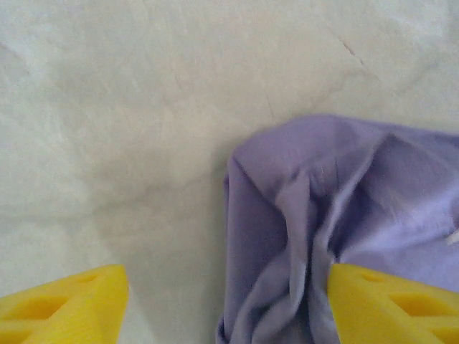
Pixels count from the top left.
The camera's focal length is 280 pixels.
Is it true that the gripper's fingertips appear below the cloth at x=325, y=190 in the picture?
yes

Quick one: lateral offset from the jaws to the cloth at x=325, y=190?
right 0.041 m

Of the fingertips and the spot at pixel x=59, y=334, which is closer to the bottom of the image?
the spot at pixel x=59, y=334

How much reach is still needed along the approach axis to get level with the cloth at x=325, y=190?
0.035 m

